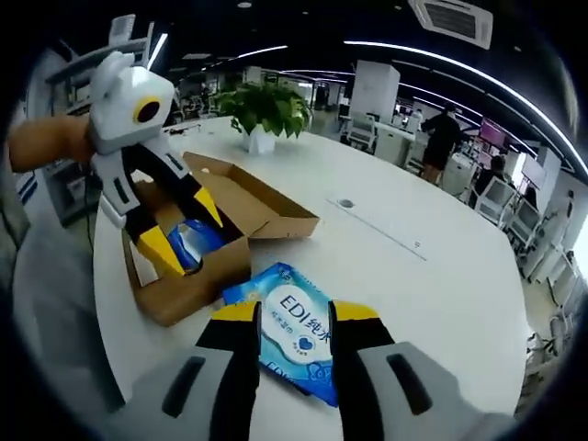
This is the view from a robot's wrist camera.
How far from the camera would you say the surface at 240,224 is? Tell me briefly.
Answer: Depth: 25.2 centimeters.
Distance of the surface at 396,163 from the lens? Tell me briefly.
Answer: Roughly 266.0 centimeters.
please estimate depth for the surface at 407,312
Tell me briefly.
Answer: I'd say 24.5 centimeters.
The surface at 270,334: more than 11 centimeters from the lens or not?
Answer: yes
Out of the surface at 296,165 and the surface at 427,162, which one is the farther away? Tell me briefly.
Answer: The surface at 427,162.
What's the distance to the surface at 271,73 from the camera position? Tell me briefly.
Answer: About 524.9 centimeters from the camera.
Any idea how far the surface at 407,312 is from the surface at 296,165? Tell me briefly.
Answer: Roughly 57.3 centimeters.
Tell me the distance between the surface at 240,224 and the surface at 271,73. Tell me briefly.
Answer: Just about 706.0 centimeters.
